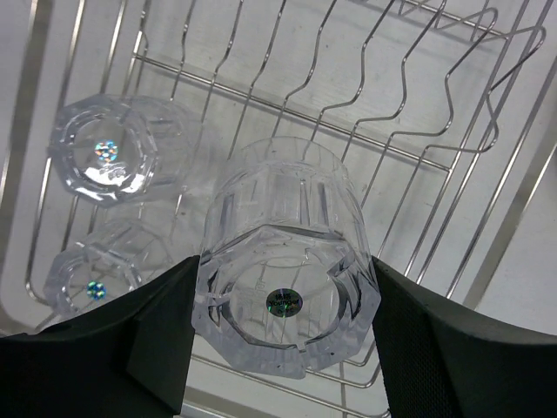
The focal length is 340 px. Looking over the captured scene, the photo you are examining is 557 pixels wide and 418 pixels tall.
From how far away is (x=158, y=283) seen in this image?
107 millimetres

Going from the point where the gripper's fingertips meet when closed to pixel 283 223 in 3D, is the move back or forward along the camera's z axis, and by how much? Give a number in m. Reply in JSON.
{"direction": "back", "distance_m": 0.031}

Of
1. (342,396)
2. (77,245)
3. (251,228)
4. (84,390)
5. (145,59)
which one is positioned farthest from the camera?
(342,396)

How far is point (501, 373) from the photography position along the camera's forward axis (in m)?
0.054

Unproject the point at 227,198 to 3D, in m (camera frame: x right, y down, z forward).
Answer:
(-0.023, -0.006, 0.135)

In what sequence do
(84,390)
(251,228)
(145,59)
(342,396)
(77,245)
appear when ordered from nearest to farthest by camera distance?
(84,390) → (251,228) → (77,245) → (145,59) → (342,396)

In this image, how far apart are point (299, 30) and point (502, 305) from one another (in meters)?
0.313

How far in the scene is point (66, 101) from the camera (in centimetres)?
30.9

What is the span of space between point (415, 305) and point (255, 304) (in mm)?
60

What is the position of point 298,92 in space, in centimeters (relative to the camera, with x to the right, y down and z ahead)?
(1.2, -10.5, 29.6)

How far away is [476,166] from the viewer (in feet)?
0.988

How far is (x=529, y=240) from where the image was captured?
31.1 centimetres

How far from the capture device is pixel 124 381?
0.252 ft

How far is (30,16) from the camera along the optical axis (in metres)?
0.297

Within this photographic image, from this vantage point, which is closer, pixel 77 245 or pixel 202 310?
pixel 202 310

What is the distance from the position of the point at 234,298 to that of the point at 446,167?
0.812 ft

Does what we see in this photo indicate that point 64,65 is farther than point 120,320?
Yes

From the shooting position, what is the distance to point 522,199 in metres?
0.304

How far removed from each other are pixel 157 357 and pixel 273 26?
27.7cm

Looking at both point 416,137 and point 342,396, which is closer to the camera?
point 416,137

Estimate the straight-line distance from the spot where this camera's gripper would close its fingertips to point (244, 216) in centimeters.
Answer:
3.4

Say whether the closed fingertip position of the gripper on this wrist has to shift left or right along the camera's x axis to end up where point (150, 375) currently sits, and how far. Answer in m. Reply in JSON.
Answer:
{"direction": "left", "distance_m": 0.035}

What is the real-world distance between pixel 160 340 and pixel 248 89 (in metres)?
0.247

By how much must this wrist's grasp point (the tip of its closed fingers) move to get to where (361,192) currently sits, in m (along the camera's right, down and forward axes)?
(0.070, -0.038, 0.161)

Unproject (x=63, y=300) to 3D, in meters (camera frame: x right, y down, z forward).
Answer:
(-0.144, 0.056, 0.220)

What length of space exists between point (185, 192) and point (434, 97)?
9.27 inches

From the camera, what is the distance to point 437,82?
289 millimetres
